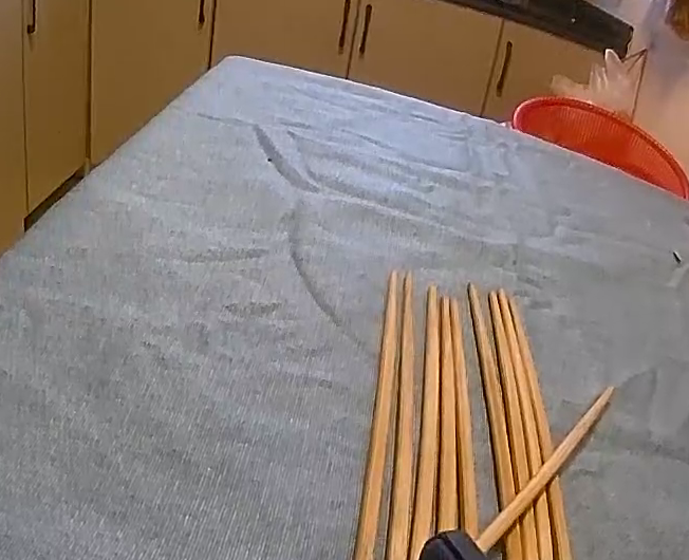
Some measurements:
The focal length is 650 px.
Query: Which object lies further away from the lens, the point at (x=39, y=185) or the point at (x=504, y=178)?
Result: the point at (x=39, y=185)
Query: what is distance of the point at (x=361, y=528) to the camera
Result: around 23.4 centimeters
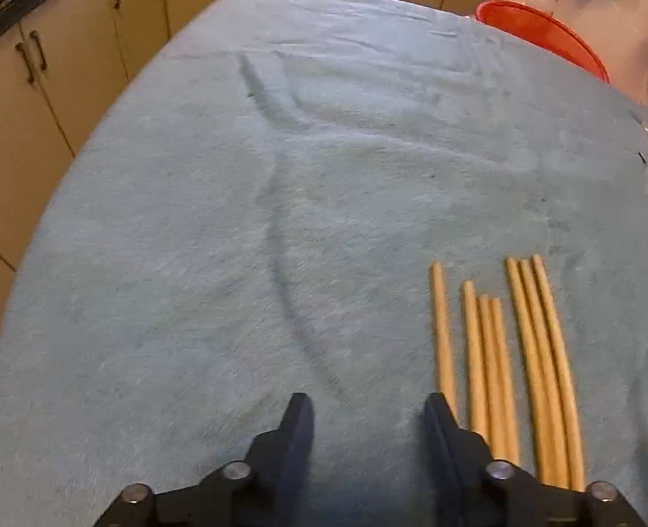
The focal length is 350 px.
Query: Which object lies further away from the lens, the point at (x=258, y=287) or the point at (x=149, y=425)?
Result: the point at (x=258, y=287)
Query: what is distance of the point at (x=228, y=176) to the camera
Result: around 17.6 centimeters
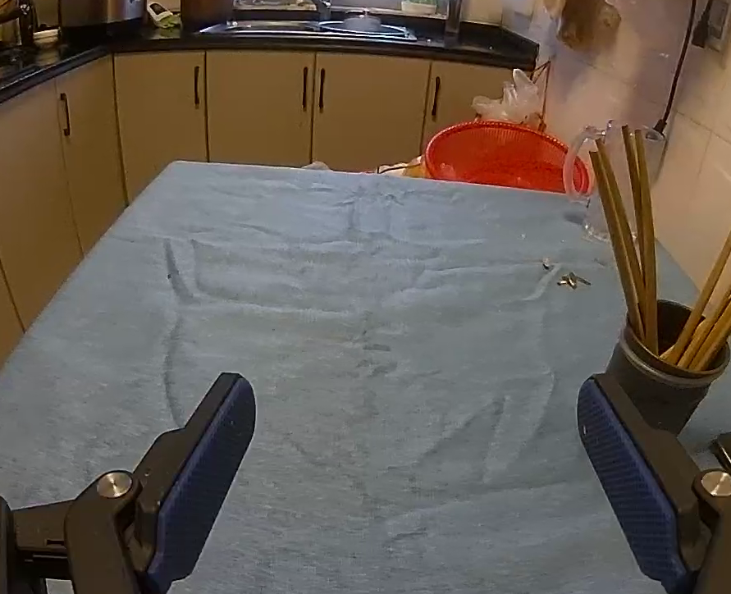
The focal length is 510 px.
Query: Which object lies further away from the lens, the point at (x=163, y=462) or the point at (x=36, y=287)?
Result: the point at (x=36, y=287)
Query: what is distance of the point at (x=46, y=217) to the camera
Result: around 122.1 centimeters
